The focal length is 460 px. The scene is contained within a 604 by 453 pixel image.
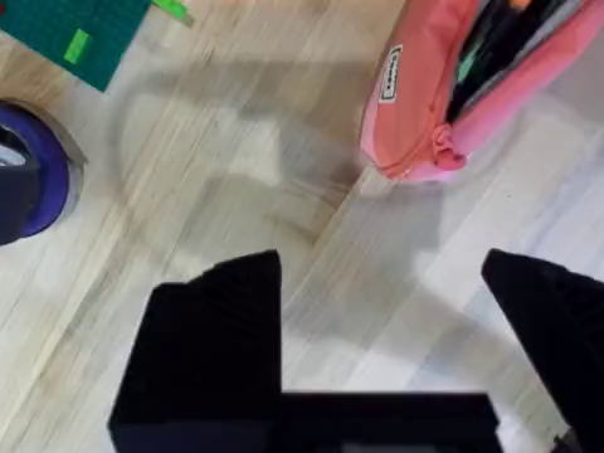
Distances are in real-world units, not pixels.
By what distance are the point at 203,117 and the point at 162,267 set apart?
12.6 cm

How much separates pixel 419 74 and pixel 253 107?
12.8cm

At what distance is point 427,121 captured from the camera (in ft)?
0.928

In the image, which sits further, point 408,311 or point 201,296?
point 408,311

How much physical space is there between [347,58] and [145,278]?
239mm

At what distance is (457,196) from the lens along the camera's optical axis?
1.236 ft

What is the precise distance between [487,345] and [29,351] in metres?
0.395

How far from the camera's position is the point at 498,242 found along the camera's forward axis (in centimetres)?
38.6

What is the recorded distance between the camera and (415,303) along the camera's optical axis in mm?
393

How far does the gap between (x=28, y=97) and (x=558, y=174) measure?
42.0 cm

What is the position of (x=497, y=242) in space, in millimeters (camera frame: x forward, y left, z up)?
(386, -161, -13)

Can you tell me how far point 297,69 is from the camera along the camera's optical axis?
0.350 metres

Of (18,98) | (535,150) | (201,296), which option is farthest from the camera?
(535,150)

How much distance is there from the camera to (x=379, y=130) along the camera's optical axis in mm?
332

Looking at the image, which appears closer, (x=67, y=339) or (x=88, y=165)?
(x=88, y=165)

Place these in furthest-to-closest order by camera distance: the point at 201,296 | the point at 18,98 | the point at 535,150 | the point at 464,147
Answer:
the point at 535,150
the point at 18,98
the point at 464,147
the point at 201,296

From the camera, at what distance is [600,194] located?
383mm

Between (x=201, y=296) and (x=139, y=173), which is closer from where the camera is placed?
(x=201, y=296)

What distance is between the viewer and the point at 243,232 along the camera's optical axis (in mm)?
372

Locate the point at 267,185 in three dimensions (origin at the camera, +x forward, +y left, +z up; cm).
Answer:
(36.6, 2.8, 3.3)

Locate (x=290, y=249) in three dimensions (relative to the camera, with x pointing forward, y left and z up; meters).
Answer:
(0.377, 0.010, -0.019)

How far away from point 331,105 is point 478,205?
0.474 ft

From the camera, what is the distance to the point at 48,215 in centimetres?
32.1
